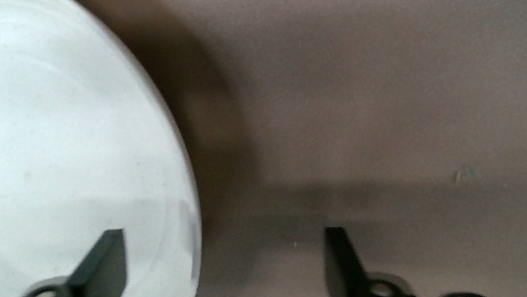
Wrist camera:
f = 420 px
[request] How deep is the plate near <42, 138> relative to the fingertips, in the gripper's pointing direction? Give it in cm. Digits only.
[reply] 1.9
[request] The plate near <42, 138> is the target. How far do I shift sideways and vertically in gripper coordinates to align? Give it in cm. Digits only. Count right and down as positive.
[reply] (-7.9, -3.8)
